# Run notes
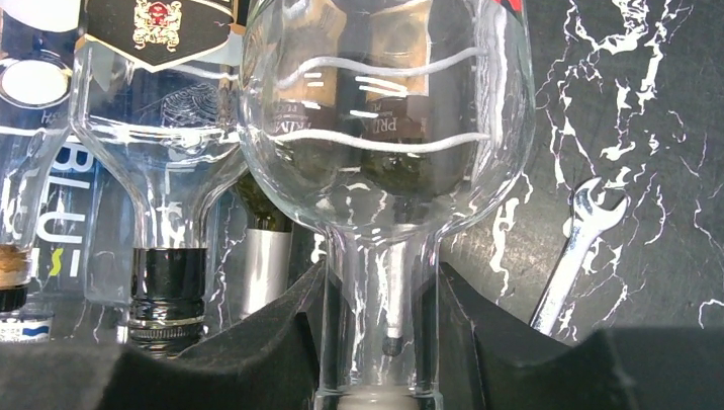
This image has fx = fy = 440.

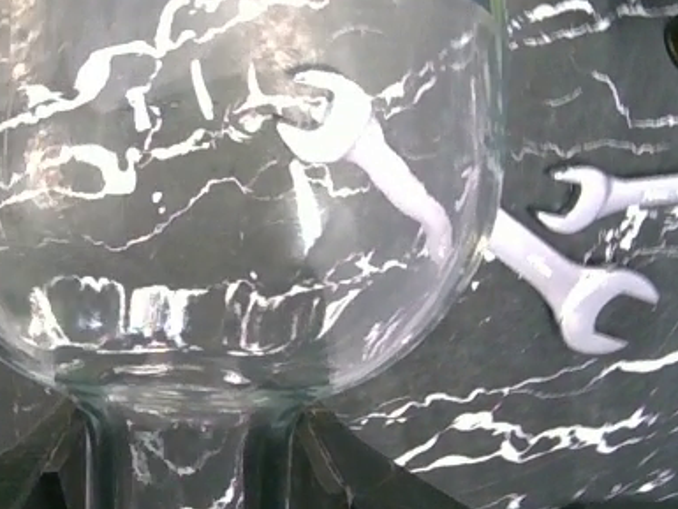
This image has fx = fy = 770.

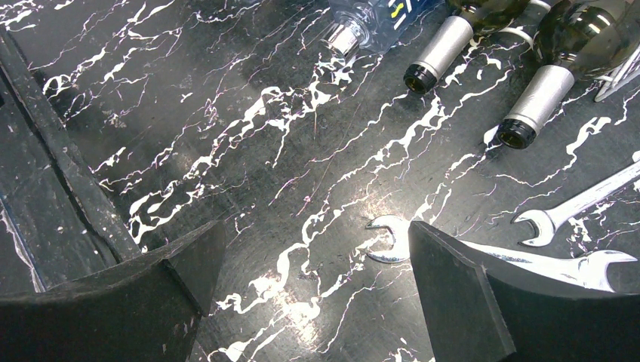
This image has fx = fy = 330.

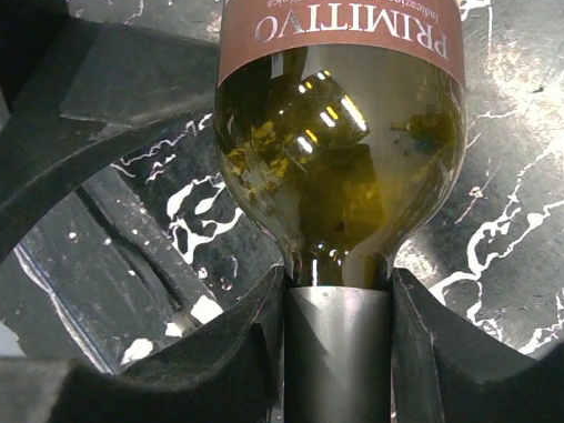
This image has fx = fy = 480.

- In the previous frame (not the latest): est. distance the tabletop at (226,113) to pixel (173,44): 12 centimetres
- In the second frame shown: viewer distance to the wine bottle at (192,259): 8 centimetres
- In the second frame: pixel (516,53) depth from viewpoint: 34 centimetres
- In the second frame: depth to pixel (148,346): 9 centimetres
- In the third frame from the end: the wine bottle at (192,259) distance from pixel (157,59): 2 centimetres
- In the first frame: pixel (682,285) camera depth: 27 centimetres
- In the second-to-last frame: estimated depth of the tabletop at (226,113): 35 centimetres
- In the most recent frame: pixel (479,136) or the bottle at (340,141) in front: the bottle at (340,141)
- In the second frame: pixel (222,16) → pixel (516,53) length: 28 centimetres
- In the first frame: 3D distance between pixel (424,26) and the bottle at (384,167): 3 centimetres
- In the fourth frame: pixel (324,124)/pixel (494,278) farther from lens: pixel (494,278)
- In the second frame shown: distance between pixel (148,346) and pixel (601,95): 31 centimetres
